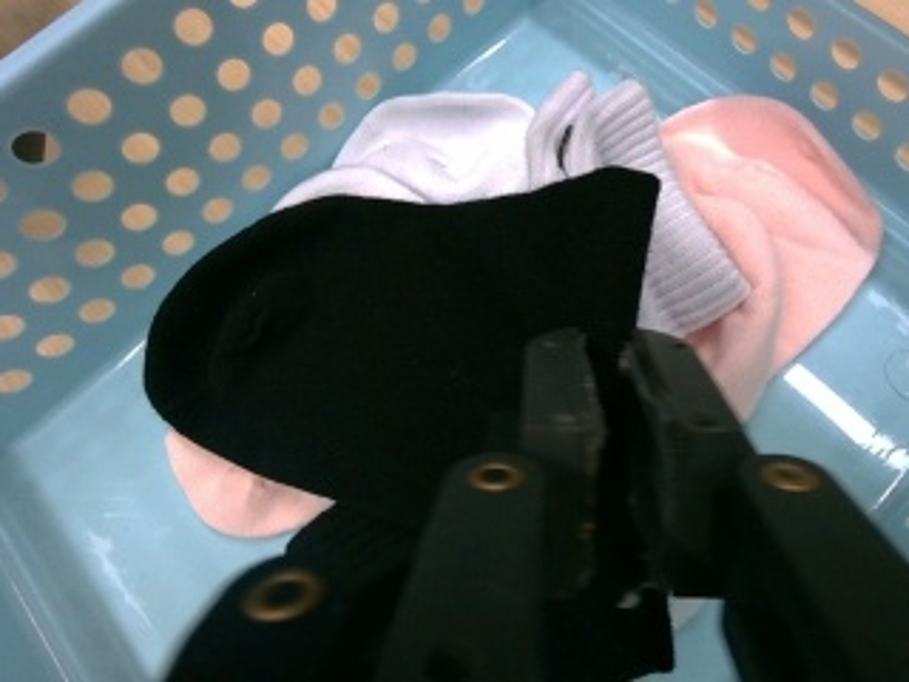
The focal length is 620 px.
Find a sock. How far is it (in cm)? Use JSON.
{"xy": [339, 333], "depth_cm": 16.9}
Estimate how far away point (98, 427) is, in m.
0.190
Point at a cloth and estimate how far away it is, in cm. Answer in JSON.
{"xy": [774, 191], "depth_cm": 17.4}
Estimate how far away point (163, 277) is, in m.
0.187
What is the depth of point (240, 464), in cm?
16.5
